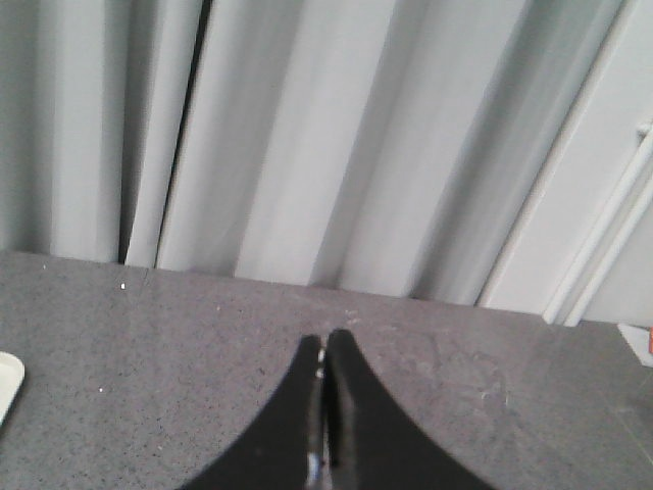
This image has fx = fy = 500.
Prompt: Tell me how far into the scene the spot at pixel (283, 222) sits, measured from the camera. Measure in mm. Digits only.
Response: 765

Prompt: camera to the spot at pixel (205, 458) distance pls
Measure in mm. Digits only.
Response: 501

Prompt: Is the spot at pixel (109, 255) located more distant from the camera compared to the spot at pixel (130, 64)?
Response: yes

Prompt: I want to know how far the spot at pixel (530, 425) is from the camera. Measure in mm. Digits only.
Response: 648

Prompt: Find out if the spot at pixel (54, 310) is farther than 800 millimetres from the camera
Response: no

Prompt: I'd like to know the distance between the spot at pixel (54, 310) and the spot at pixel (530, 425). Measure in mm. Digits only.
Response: 615

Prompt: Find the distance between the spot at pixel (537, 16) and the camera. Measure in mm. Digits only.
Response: 656

